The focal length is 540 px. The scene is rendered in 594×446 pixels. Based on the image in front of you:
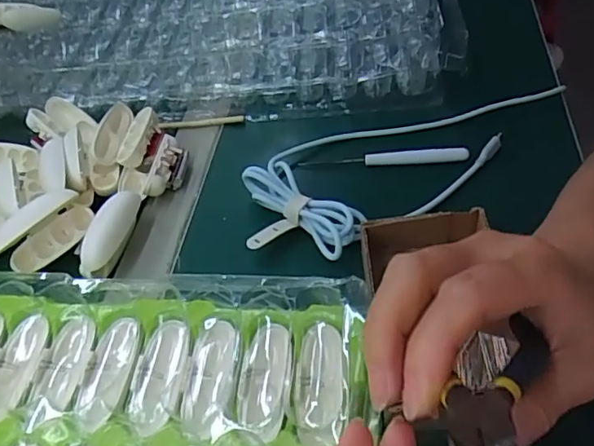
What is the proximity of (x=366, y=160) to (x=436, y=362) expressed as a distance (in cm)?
27.2

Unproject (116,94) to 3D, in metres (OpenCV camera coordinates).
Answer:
(-0.164, -0.118, 0.481)

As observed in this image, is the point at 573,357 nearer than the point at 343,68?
Yes

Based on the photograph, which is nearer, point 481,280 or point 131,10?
point 481,280

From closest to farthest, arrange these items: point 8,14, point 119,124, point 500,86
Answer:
point 119,124
point 8,14
point 500,86

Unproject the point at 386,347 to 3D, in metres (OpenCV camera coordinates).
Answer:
(0.030, 0.041, 0.188)

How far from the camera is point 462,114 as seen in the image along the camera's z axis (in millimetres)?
453

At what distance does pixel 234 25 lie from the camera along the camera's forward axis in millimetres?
523

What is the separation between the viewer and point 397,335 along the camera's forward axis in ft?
0.612

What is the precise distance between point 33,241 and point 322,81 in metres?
0.260

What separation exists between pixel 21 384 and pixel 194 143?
234 millimetres

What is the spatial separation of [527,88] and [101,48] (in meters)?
0.964

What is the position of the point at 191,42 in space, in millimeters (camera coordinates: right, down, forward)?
(-105, -181, 524)

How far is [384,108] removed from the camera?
468mm

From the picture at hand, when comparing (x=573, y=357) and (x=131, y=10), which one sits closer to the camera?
(x=573, y=357)

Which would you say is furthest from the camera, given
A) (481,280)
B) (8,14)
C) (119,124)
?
(8,14)

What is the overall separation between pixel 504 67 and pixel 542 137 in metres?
0.675

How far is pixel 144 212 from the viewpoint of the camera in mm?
425

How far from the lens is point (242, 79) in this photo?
1.551 ft

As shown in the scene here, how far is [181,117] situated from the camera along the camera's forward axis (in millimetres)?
490

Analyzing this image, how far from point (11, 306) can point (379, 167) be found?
0.914 ft

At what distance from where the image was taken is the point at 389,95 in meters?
0.470

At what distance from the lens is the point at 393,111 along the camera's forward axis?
46.5 cm
